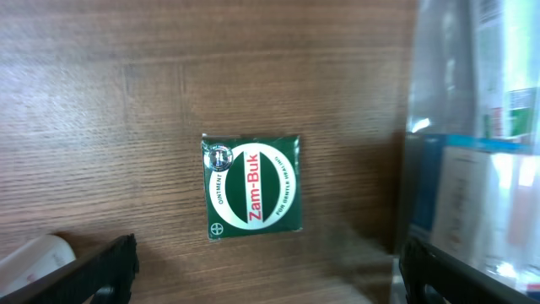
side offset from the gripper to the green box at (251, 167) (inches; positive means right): -0.4
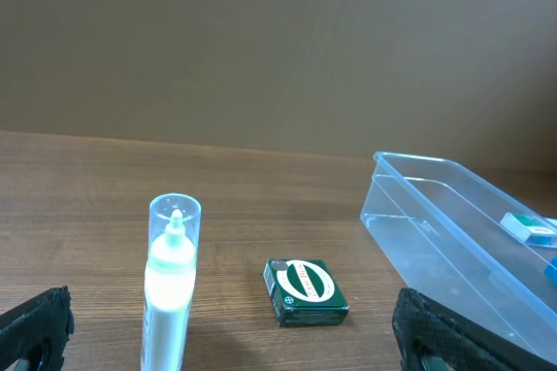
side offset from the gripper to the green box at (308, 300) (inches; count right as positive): 2.6
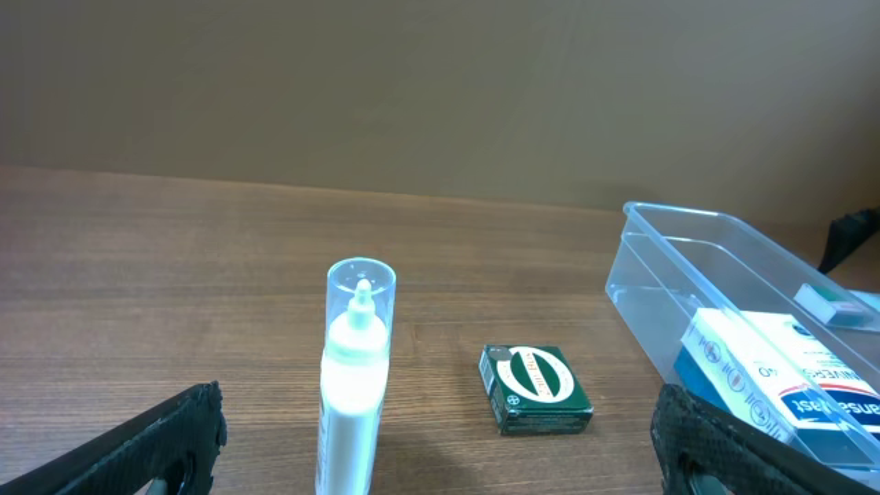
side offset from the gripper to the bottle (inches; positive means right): -1.5
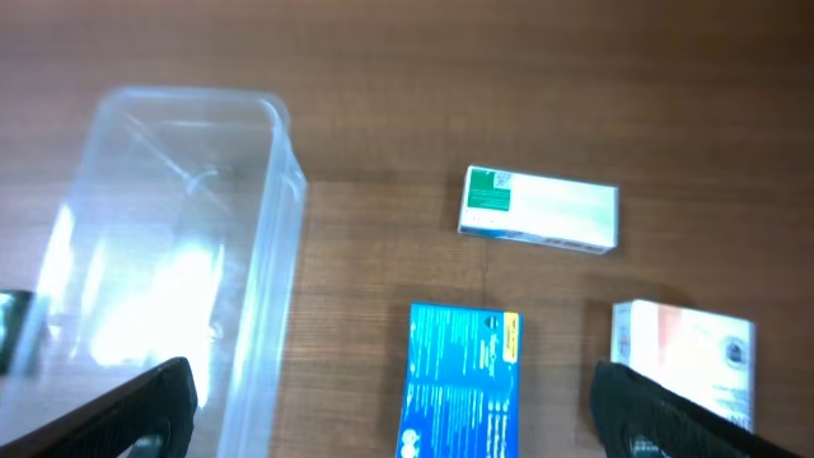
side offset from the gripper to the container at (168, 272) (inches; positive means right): -7.9
